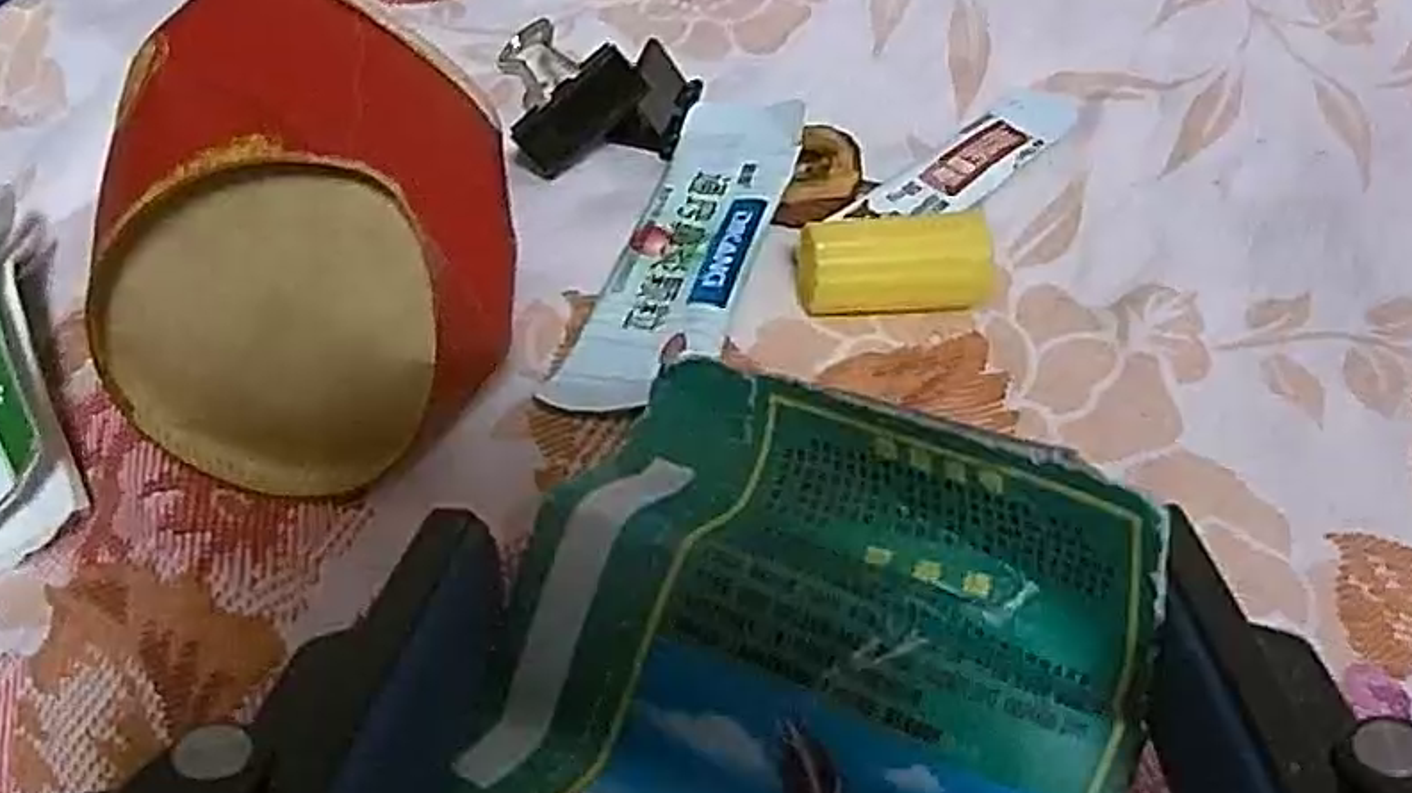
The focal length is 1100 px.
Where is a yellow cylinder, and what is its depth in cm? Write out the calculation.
Pixel: (856, 261)
Endpoints: (795, 270), (991, 259)
Size in the image = √((991 - 795)² + (270 - 259)²) = 196 px
True size ≈ 3.1 cm
Distance from the camera = focal length · true size / size in the image = 1100 · 3.1 / 196 = 17.4 cm
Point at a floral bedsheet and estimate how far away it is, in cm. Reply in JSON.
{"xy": [1361, 269], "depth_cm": 18.1}
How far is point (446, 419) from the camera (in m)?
0.144
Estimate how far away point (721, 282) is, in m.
0.169
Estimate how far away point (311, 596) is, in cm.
12.8
